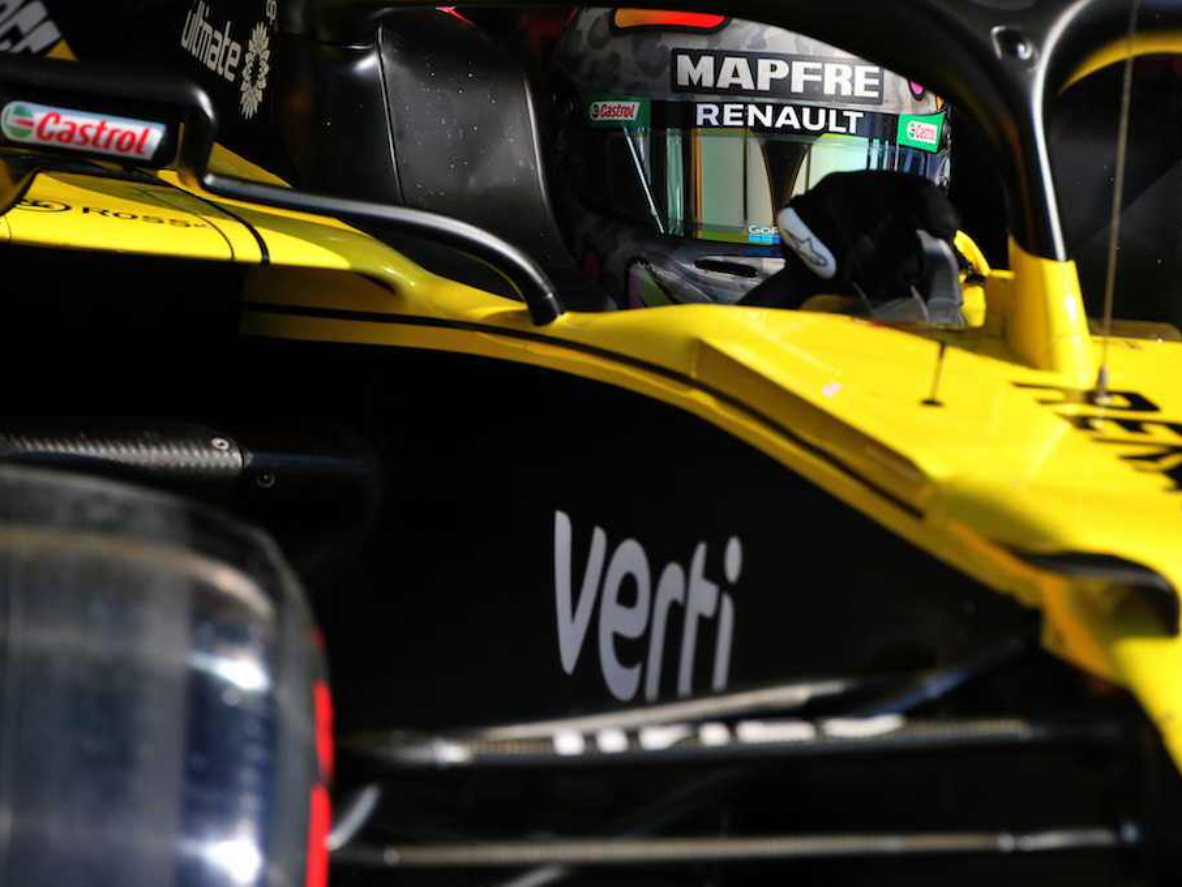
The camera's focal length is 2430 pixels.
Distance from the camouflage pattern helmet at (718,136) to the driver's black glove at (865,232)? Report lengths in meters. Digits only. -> 0.29
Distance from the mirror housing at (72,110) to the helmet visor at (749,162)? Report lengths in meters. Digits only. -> 0.56
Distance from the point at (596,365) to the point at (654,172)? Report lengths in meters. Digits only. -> 0.39
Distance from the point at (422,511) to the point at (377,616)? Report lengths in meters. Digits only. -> 0.09
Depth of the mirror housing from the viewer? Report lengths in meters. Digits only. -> 1.41
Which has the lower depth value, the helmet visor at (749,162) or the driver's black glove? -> driver's black glove
